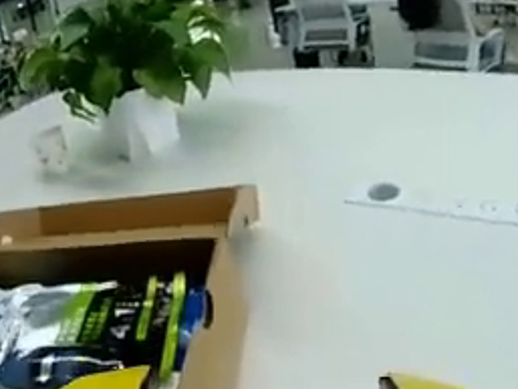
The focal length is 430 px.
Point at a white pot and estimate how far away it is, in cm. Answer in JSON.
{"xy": [140, 127], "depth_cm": 72.2}
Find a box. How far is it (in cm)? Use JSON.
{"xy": [194, 248], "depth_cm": 32.4}
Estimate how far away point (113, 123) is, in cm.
72.0
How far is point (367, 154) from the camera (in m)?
0.60
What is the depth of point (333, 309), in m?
0.35
